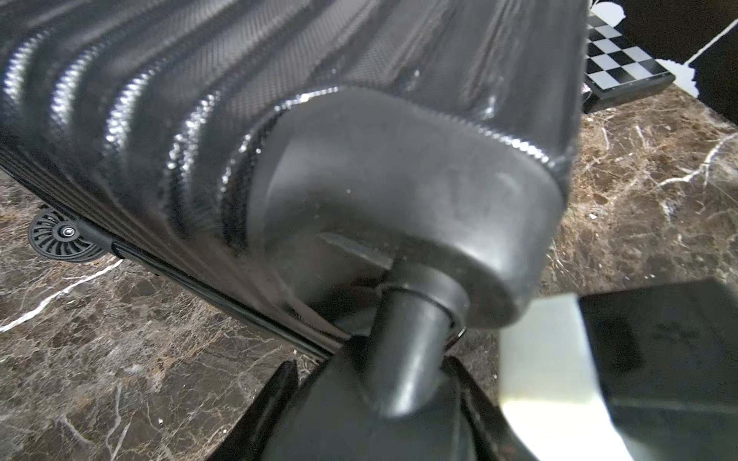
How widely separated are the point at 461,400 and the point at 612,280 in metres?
0.327

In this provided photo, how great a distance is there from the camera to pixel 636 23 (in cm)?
49.3

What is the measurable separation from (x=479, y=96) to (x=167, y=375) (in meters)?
0.315

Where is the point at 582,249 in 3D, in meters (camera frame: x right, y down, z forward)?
(0.254, 0.027, 0.300)

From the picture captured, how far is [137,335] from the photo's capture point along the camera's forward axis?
9.86 inches

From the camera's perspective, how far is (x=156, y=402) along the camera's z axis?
0.227 m

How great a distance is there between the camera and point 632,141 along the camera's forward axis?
1.235 feet

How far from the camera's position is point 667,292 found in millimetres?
50

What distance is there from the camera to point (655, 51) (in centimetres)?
48.5

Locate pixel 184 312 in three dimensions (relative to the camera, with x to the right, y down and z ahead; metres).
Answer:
(-0.182, 0.083, 0.261)

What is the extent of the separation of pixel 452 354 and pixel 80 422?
0.331 m

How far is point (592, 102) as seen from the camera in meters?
0.386

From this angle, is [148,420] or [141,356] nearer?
[148,420]

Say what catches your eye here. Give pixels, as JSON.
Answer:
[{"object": "caster", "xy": [58, 234]}, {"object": "zippers", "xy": [224, 299]}]

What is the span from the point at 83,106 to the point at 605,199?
0.461 meters

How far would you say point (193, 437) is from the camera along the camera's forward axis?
0.216 meters

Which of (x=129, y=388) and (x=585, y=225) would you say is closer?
(x=129, y=388)

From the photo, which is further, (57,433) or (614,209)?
(614,209)
